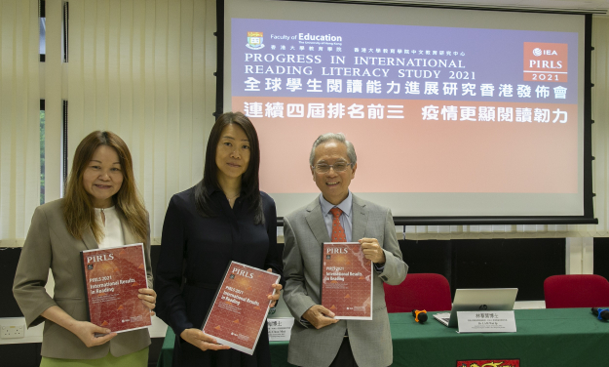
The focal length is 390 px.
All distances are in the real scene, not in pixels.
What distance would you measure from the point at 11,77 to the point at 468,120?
371 centimetres

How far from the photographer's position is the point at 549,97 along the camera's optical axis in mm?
3400

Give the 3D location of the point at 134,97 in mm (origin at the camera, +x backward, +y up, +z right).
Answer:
(-3168, 699, -1374)

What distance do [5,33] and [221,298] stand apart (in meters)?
3.08

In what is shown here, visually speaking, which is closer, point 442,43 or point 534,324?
point 534,324

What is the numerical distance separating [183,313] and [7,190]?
2561 mm

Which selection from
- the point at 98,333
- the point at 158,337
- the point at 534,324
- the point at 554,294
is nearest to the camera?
the point at 98,333

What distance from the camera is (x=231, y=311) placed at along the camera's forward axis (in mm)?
1344

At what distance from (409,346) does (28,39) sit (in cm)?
349

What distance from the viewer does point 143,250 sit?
1.44 m

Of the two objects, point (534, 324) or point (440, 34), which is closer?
point (534, 324)

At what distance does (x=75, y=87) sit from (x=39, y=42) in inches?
18.2

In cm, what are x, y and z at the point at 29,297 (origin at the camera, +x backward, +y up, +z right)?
(-133, -39, -94)

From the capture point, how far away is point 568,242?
3635mm

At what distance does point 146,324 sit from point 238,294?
36 cm

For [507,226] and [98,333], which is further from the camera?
[507,226]

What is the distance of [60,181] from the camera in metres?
3.11

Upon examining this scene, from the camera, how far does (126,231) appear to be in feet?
4.90

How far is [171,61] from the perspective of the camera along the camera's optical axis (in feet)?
10.5

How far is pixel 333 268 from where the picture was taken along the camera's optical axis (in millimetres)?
1466

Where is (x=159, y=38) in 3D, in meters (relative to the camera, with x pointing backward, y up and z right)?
(-3.18, 1.18, -1.18)

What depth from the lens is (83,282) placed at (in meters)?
1.35

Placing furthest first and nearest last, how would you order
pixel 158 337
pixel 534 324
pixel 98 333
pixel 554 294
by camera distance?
1. pixel 158 337
2. pixel 554 294
3. pixel 534 324
4. pixel 98 333
